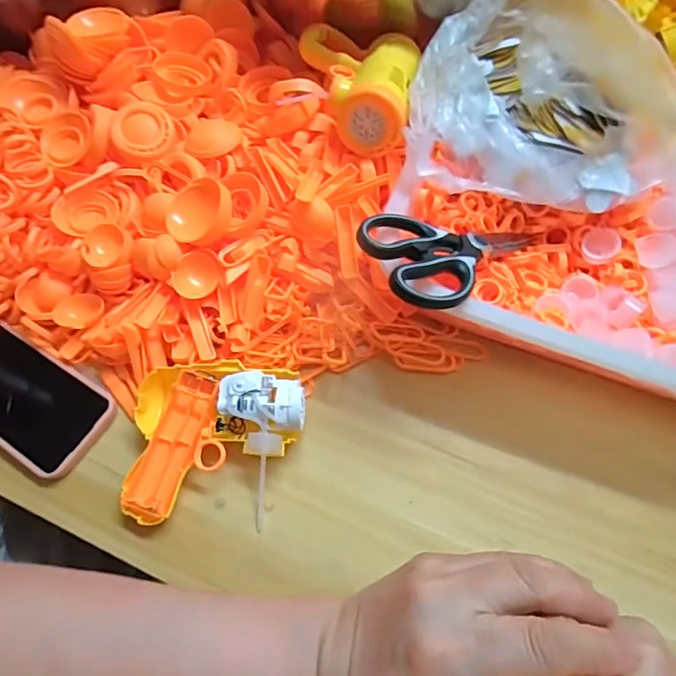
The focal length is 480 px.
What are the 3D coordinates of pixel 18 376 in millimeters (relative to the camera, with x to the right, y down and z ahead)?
(-384, 47, 579)

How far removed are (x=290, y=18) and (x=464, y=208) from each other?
30.1cm

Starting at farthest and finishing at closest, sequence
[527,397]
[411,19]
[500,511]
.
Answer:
[411,19]
[527,397]
[500,511]

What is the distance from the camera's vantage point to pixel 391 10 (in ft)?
1.544

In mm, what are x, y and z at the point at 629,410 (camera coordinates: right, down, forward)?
(240, 60, 396)

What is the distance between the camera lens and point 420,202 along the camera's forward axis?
411mm

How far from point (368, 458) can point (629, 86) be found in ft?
1.190

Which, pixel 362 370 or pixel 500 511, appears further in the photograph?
pixel 362 370

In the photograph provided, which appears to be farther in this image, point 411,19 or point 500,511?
point 411,19

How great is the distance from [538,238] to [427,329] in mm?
133

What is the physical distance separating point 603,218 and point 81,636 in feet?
1.554

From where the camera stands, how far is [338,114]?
406mm

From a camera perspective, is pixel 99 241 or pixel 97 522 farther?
pixel 99 241

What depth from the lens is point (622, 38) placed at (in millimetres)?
359

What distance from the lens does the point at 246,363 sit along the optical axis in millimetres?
407

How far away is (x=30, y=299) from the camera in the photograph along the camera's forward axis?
430mm

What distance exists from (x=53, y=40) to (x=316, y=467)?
45.0 cm

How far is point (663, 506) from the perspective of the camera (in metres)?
0.375

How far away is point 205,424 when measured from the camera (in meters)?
0.379

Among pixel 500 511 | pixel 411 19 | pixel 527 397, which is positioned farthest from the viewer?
pixel 411 19

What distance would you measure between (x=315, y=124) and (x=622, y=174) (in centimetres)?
26.9

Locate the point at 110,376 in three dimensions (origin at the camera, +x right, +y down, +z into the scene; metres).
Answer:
(-0.199, 0.034, 0.422)

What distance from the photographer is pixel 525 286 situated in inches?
16.08
